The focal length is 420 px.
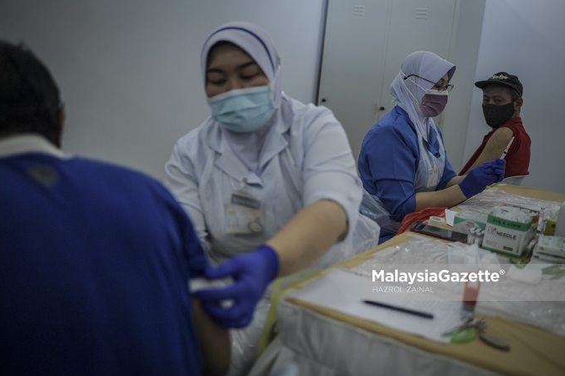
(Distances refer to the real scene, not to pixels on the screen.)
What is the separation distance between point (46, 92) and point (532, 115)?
446 centimetres

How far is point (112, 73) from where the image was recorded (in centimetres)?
200

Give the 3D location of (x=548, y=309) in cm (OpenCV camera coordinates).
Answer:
(62, 28, 97)

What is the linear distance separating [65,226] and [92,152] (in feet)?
4.97

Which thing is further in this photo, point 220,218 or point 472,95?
point 472,95

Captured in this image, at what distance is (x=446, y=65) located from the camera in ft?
7.00

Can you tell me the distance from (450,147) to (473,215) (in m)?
3.00

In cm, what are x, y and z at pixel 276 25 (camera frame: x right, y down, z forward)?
(-5, -135, 346)

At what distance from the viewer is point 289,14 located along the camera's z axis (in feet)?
12.0

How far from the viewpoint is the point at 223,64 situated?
3.78ft

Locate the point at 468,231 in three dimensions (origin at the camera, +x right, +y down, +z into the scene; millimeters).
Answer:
(660, 156, 1490)

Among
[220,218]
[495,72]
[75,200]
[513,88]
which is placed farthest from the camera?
[495,72]

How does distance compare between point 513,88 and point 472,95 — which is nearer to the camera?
point 513,88

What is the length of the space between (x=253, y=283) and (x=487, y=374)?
43 cm

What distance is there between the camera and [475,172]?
77.4 inches

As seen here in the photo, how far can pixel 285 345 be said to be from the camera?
91cm

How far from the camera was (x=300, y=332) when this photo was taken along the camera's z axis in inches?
34.8

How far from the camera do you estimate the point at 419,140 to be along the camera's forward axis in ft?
6.80

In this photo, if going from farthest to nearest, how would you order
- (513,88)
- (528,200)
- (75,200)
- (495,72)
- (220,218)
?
(495,72) → (513,88) → (528,200) → (220,218) → (75,200)

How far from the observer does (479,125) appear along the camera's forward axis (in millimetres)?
4270

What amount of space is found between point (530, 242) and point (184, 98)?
198 centimetres

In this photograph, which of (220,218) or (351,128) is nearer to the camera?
(220,218)

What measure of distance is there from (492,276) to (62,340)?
1.04m
